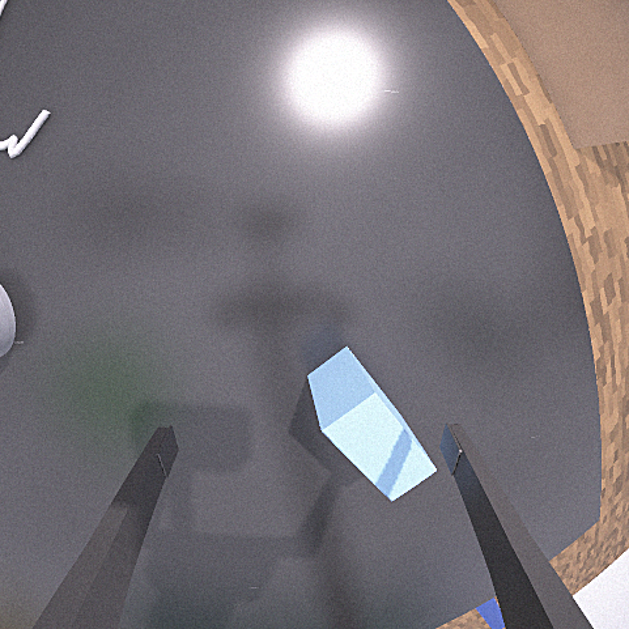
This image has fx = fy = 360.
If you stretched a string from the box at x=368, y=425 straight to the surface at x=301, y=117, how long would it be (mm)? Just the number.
160

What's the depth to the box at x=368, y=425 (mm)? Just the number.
153

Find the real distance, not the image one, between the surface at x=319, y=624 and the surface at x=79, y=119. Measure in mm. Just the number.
496

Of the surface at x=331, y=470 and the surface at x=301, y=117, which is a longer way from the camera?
surface at x=331, y=470

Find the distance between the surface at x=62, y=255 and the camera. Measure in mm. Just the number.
174

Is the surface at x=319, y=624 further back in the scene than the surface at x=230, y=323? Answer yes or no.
Yes.

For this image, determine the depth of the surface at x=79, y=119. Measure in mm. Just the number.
155

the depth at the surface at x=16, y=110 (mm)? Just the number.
144

